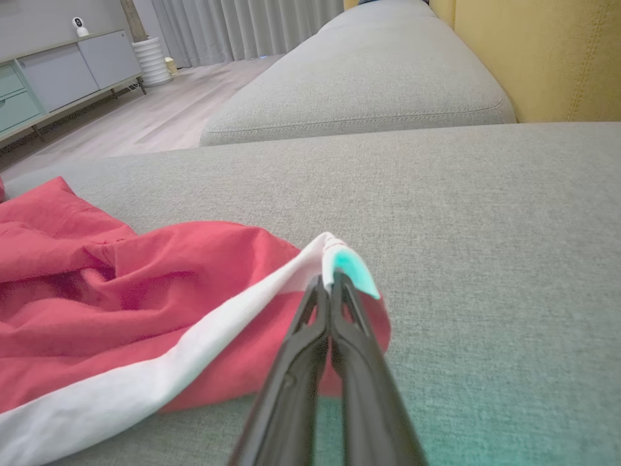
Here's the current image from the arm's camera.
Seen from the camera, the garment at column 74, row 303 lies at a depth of 14.9 centimetres.
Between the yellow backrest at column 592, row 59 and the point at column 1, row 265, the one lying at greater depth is the yellow backrest at column 592, row 59.
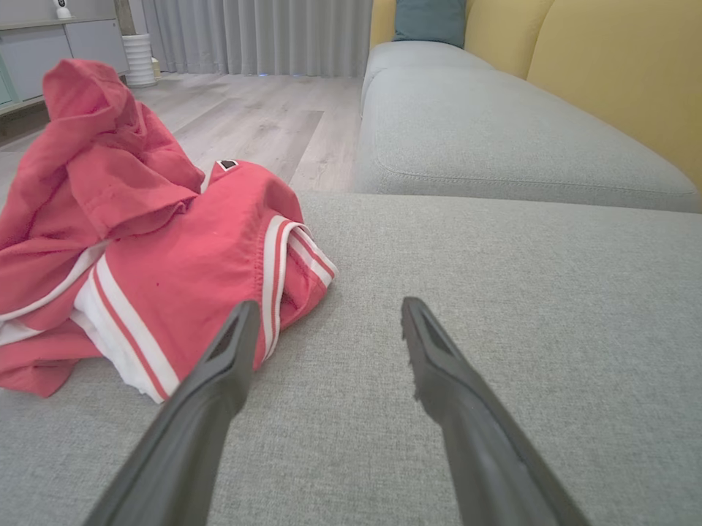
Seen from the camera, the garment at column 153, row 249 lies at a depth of 18.3 centimetres.
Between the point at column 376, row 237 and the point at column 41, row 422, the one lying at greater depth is the point at column 376, row 237.
